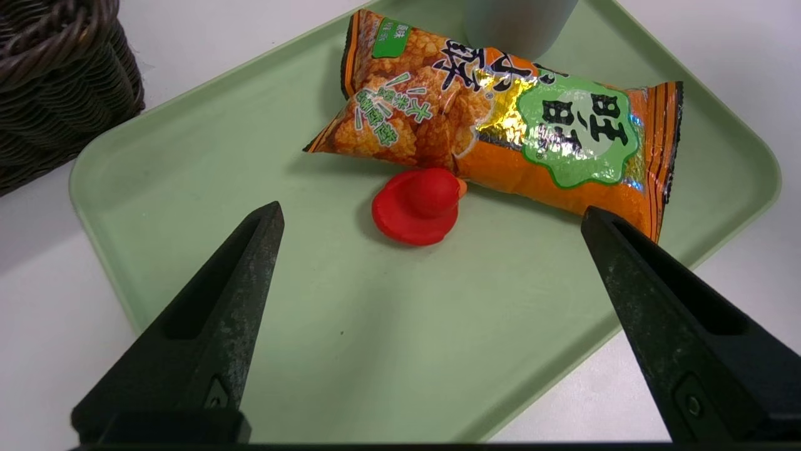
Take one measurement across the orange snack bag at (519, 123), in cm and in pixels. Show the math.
True size ~ 20.6 cm
Endpoints: (340, 77), (674, 164)
Size in the image = sqrt((674 - 340)**2 + (164 - 77)**2) = 345 px
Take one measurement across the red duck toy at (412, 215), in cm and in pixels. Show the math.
True size ~ 4.3 cm
Endpoints: (405, 244), (425, 168)
Size in the image = sqrt((425 - 405)**2 + (244 - 168)**2) = 79 px
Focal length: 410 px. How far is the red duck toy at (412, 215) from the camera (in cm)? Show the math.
Distance = focal length * true size / size in the image = 410 * 4.3 / 79 = 22.3 cm
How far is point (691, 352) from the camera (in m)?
0.076
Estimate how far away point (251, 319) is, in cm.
9.5
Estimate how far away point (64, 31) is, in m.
0.169
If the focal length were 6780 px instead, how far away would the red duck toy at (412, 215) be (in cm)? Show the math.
Distance = focal length * true size / size in the image = 6780 * 4.3 / 79 = 369.0 cm
